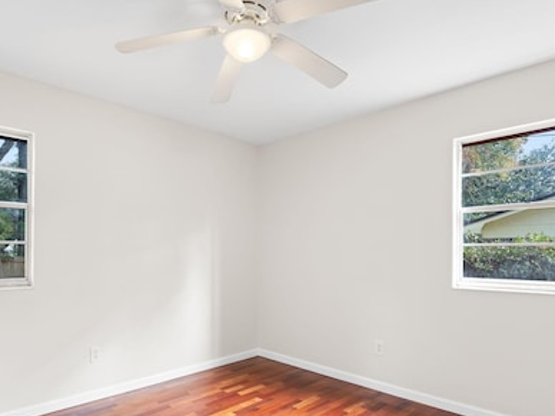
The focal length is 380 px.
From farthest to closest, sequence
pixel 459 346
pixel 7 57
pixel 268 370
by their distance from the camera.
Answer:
pixel 268 370, pixel 459 346, pixel 7 57

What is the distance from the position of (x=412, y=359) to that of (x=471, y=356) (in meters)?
0.46

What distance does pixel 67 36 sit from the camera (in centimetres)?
235

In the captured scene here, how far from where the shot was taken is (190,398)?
3070 mm

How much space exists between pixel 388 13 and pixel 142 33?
4.63 feet

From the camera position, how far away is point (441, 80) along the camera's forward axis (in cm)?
314

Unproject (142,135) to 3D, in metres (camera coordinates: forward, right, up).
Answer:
(3.57, -1.28, 0.67)

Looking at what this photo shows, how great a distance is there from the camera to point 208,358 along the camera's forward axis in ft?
12.9

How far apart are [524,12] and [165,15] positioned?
1942 millimetres

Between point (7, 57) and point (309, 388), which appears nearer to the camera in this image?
point (7, 57)

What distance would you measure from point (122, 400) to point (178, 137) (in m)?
2.50

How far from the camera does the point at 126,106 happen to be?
3445 mm

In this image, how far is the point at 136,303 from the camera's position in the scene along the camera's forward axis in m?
3.34

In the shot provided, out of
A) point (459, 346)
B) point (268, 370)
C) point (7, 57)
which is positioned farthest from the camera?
point (268, 370)

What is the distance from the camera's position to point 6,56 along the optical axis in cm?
254

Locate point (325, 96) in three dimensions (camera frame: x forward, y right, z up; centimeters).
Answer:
(336, 38, 91)

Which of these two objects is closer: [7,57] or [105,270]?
[7,57]

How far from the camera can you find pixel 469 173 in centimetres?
330

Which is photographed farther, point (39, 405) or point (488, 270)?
point (488, 270)

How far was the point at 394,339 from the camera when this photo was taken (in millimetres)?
3430

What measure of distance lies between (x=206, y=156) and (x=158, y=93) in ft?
3.49

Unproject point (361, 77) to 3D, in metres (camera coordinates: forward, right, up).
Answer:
(3.03, 0.60, 0.94)

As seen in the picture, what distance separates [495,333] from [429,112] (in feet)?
5.98
